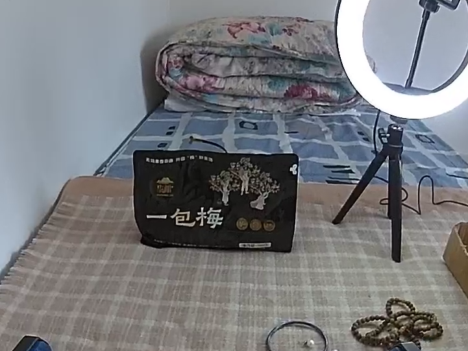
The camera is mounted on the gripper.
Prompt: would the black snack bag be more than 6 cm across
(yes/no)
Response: Yes

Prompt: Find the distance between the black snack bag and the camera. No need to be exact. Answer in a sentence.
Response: From the viewpoint of this photo, the black snack bag is 58 cm away.

